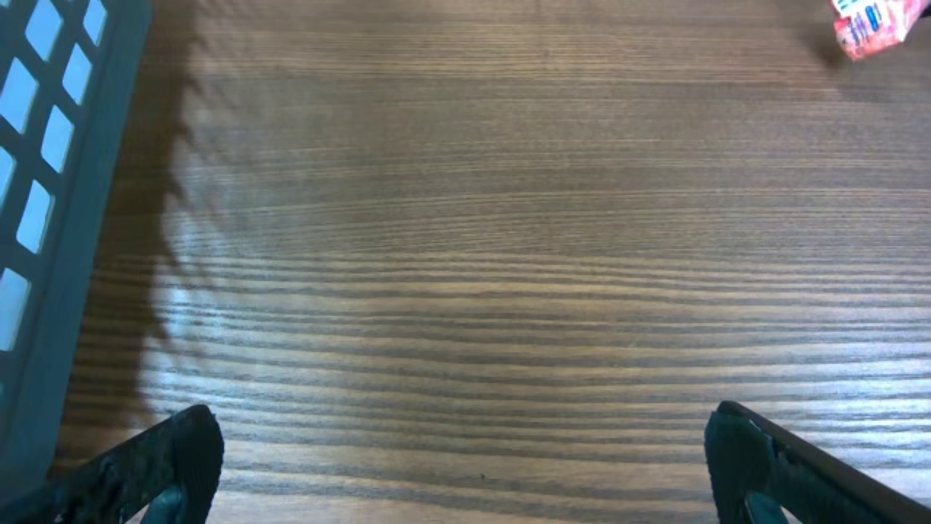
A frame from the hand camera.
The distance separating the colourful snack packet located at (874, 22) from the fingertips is 34.7 cm.
